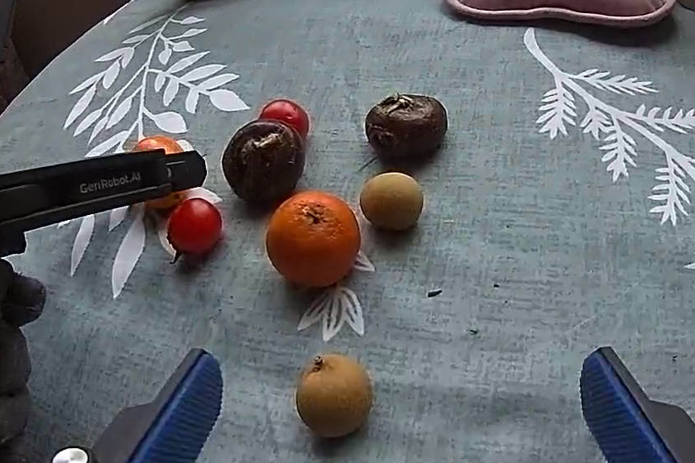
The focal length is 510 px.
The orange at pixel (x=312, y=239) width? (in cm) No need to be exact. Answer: 4 centimetres
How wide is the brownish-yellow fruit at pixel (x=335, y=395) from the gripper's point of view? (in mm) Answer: 25 millimetres
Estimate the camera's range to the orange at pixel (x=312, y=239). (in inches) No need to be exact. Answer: 8 inches
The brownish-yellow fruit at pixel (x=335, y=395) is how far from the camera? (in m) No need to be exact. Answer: 0.16 metres
